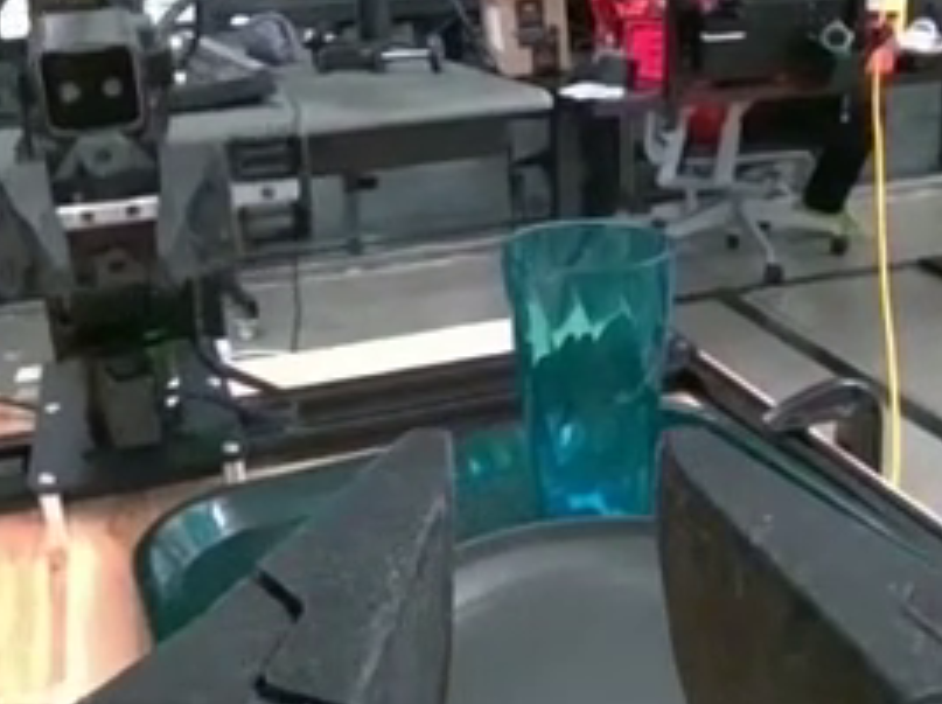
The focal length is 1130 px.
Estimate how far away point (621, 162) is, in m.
3.20
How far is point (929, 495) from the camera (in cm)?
212.7
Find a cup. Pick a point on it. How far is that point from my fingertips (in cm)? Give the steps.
Where the fingertips would meet: pixel (574, 467), depth ≈ 10.9 cm
Cup: pixel (586, 362), depth ≈ 59.8 cm
Ahead = object depth − fingertip depth = 59.8 − 10.9 = 48.9 cm
Right of the fingertips ≈ 5.4 cm
Down from the fingertips ≈ 2.8 cm
Total distance = √(ahead² + right² + down²) = √(48.9² + 5.4² + 2.8²) = 49.3 cm
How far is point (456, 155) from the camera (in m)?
1.12
